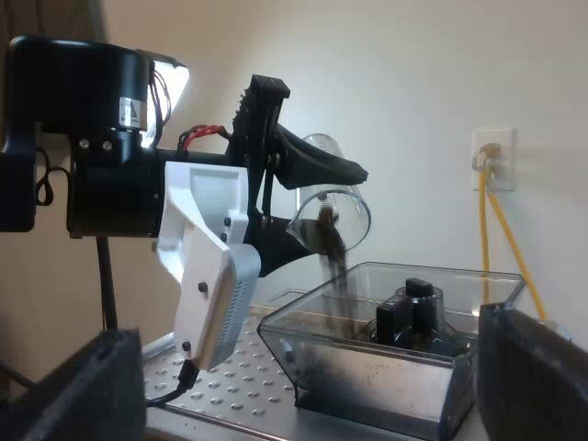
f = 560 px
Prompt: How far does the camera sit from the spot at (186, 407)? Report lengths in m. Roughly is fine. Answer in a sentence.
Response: The spot at (186, 407) lies at roughly 0.4 meters from the camera.

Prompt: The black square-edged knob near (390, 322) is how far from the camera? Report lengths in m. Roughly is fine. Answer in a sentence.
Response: The scene depth at the black square-edged knob near (390, 322) is 0.4 meters.

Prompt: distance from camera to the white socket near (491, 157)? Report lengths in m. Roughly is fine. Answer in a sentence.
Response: The range from the camera to the white socket near (491, 157) is 1.1 meters.

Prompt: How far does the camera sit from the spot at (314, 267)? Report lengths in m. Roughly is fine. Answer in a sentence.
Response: Seen from the camera, the spot at (314, 267) lies at a depth of 1.4 meters.

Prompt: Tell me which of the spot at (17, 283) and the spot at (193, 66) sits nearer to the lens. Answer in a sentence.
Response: The spot at (17, 283) and the spot at (193, 66) differ in depth, and the closer of them is the spot at (193, 66).

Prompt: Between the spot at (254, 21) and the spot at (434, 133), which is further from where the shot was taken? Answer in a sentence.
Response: Of the spot at (434, 133) and the spot at (254, 21), the more distant from the viewpoint is the spot at (254, 21).

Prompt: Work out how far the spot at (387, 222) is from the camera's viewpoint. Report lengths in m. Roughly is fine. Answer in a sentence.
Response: From where the picture was taken, the spot at (387, 222) is about 1.3 meters away.

